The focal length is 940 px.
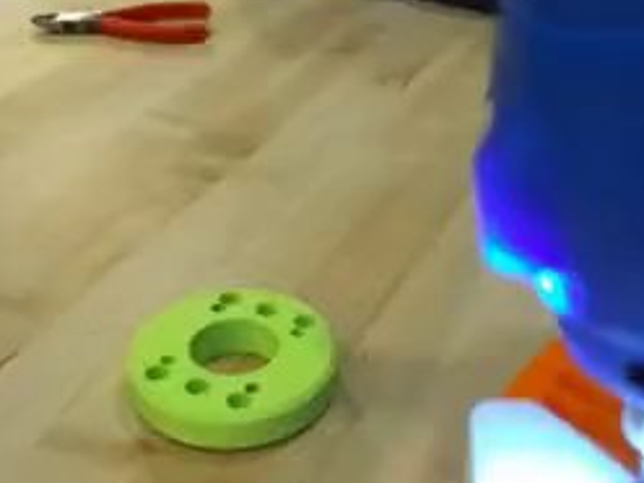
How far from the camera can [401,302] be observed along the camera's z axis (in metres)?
0.468

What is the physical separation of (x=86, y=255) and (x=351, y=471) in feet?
0.664

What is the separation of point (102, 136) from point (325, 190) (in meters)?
0.153

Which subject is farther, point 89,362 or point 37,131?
point 37,131

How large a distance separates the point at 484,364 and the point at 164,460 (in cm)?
14.8

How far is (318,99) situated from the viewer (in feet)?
2.182

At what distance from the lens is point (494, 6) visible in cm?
80.6

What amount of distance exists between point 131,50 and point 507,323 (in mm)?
403

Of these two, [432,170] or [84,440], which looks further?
[432,170]

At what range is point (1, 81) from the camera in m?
0.682

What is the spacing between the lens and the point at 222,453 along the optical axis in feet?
1.262

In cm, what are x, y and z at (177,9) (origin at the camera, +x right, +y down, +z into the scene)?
(-11.2, -18.3, 77.7)

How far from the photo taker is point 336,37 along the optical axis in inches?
30.08

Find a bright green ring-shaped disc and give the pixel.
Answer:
(232, 364)

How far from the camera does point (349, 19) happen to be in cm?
79.9

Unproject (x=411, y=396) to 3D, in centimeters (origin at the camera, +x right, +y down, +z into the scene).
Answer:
(4.0, 6.8, 41.2)

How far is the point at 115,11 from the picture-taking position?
30.31 inches

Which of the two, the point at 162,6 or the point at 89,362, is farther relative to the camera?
the point at 162,6
